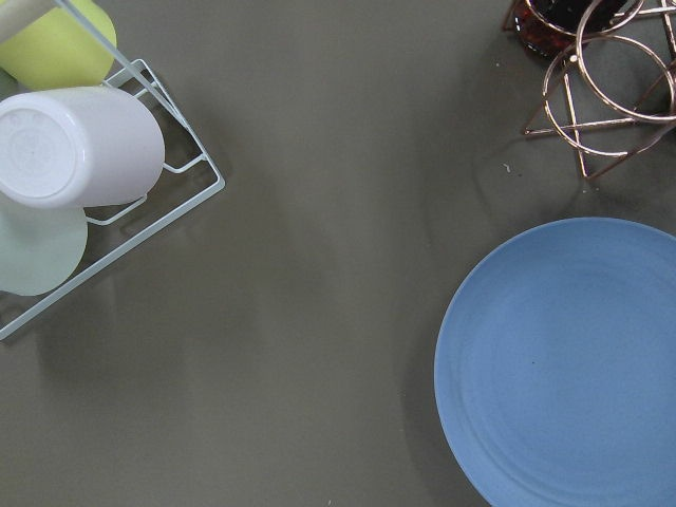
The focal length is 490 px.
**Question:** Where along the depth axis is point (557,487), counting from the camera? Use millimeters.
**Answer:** Roughly 350 mm

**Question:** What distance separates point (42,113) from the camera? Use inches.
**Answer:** Roughly 9.4 in

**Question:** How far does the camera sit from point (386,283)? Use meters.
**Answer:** Roughly 0.383 m

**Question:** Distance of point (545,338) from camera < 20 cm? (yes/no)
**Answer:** No

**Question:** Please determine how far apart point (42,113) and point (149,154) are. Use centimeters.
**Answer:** Roughly 7.3 cm

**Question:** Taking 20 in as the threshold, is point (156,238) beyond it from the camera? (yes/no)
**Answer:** No

